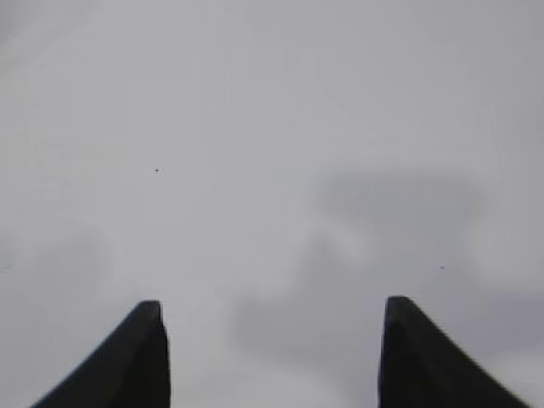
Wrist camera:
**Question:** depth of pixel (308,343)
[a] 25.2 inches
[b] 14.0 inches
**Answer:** [b]

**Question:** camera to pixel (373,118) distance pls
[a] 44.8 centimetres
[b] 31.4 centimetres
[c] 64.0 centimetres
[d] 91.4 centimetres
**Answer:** [a]

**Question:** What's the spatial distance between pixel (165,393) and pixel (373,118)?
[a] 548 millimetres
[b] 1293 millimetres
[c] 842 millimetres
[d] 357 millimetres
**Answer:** [d]

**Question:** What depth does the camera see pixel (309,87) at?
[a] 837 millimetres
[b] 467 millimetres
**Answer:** [b]

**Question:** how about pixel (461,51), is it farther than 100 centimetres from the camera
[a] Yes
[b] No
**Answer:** [b]

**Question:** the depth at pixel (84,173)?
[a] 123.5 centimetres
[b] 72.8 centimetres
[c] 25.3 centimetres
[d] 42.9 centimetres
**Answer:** [d]

